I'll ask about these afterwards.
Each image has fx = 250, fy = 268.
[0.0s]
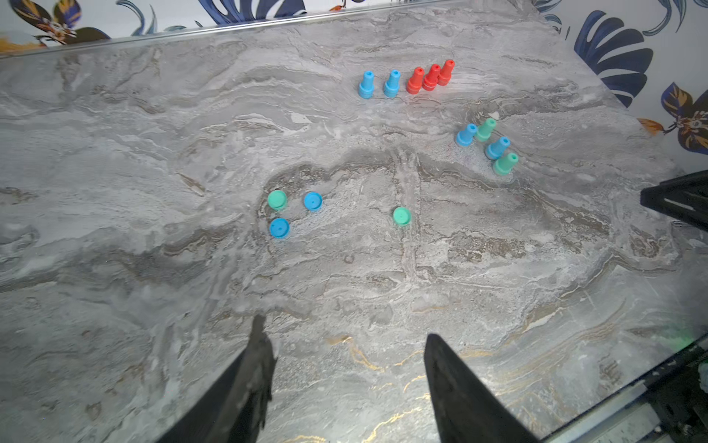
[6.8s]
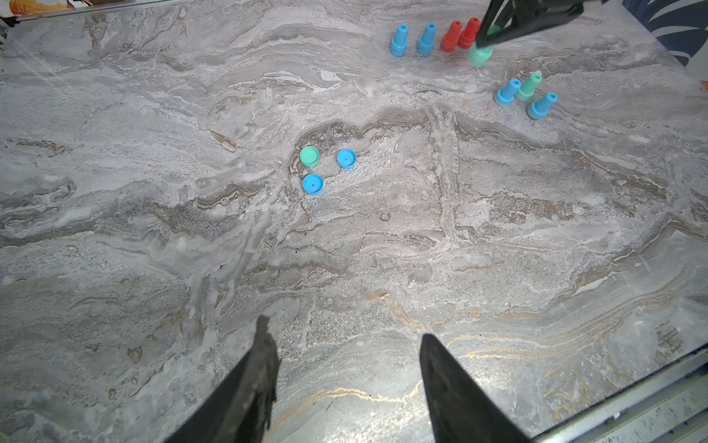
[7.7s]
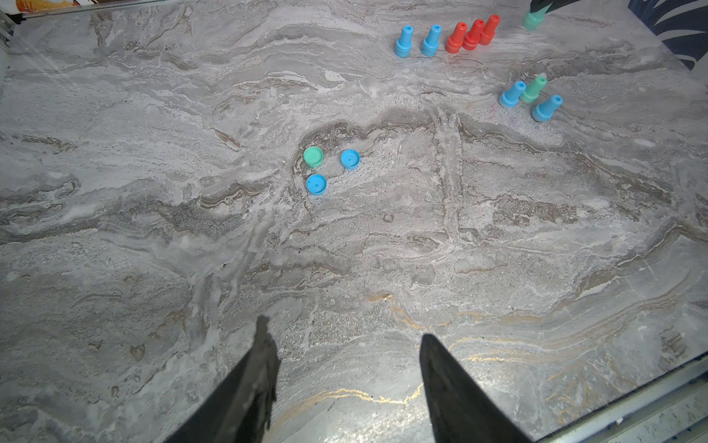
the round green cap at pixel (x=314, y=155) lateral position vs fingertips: Left: 4.7 cm.
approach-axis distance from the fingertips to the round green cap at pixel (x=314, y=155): 27.0 cm.
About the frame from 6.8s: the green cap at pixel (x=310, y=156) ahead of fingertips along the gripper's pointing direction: 27.1 cm.
